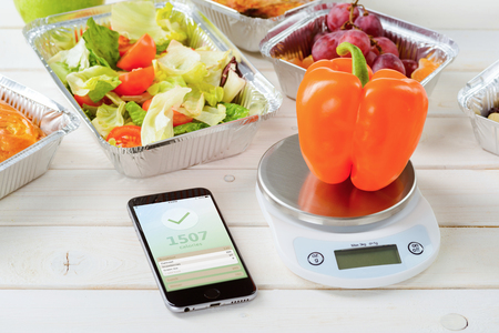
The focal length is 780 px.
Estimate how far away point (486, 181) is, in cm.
75.2
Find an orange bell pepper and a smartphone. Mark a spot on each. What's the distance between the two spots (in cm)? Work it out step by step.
Orange bell pepper: at (358, 120), depth ≈ 63.4 cm
Smartphone: at (191, 250), depth ≈ 63.7 cm
Difference in the image plane ≈ 17.3 cm
Depth difference = 63.7 − 63.4 = 0.3 cm
Distance = √(difference in the image plane² + depth difference²) = √(17.3² + 0.3²) = 17.3 cm
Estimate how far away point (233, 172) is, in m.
0.757
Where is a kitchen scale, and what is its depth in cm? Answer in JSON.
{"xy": [345, 223], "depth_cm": 64.2}
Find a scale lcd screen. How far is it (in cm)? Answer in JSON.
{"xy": [367, 256], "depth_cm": 63.1}
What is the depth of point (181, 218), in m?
0.668
